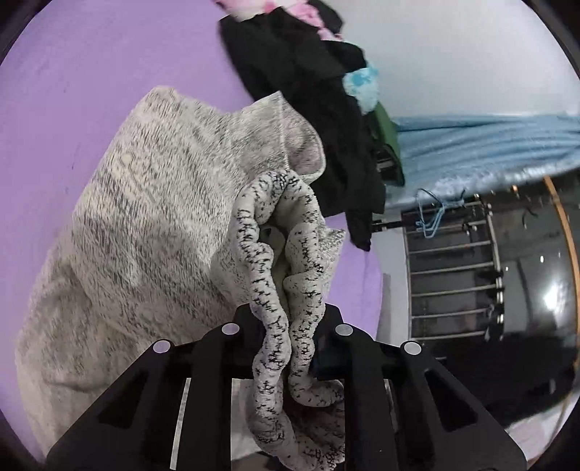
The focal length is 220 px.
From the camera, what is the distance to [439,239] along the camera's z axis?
3.918 ft

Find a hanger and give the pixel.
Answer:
(439, 213)

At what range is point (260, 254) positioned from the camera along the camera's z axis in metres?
0.071

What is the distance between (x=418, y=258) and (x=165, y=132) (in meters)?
1.425

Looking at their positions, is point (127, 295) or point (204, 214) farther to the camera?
point (204, 214)

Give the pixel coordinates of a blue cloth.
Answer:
(489, 145)

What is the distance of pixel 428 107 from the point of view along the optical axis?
1.052 metres

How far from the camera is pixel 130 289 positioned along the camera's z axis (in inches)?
6.37

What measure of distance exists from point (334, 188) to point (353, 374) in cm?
45.4

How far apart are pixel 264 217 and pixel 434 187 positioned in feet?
4.219

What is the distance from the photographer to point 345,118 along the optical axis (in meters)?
0.468

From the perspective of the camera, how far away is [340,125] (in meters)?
0.457

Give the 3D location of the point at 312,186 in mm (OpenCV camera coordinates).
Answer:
(56, -107, 480)

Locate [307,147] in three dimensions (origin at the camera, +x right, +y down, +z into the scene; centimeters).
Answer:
(3.9, -16.4, 39.3)

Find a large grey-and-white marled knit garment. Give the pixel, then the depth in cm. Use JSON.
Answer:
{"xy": [152, 217], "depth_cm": 18.9}

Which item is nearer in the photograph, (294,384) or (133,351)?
(294,384)

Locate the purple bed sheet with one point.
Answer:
[91, 73]

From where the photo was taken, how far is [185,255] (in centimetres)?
23.1

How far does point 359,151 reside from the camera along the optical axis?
0.488 meters

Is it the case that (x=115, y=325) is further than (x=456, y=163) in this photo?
No

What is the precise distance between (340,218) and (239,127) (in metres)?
0.405
